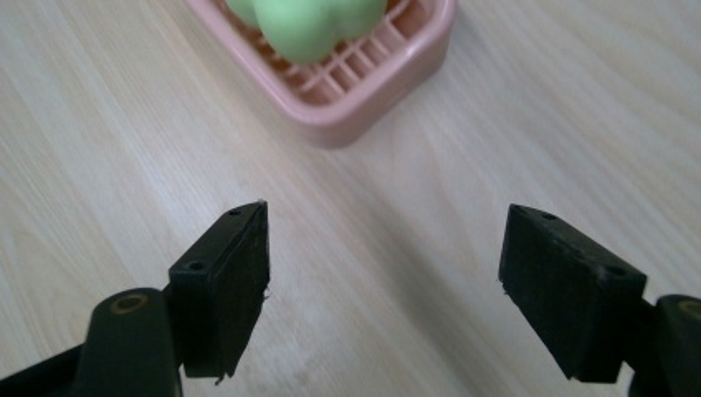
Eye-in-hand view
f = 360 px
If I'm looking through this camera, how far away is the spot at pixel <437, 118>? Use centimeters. Somewhere near 16.6 centimeters.
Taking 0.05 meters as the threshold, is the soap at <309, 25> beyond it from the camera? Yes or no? Yes
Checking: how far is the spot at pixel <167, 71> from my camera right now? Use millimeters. Its depth is about 179 millimeters.
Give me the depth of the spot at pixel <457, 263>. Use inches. Its depth is about 6.3 inches.
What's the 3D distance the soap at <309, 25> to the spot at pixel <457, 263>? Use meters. Somewhere around 0.114 meters.
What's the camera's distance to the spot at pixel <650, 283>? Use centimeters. 15.2 centimeters from the camera.
